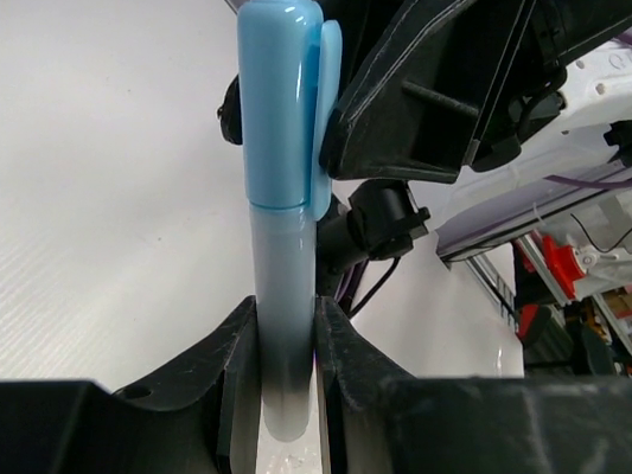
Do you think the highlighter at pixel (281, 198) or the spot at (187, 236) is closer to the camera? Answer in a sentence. In the depth comparison of the highlighter at pixel (281, 198) and the spot at (187, 236), the closer one is the highlighter at pixel (281, 198).
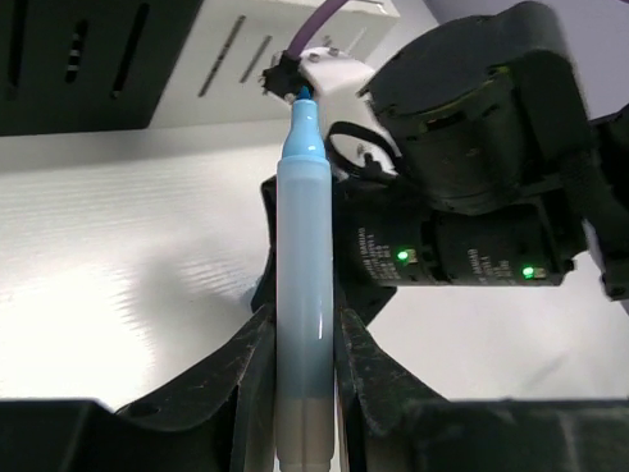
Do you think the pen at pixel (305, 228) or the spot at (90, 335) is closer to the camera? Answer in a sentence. In the depth comparison of the pen at pixel (305, 228) and the spot at (90, 335), the closer one is the pen at pixel (305, 228).
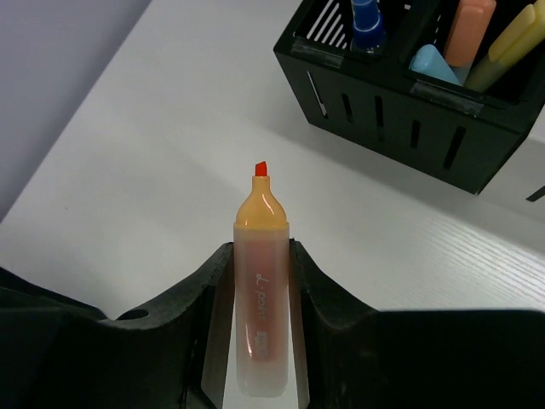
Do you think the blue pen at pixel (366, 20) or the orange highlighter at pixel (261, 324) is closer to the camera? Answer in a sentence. In the depth comparison of the blue pen at pixel (366, 20) and the orange highlighter at pixel (261, 324), the closer one is the orange highlighter.
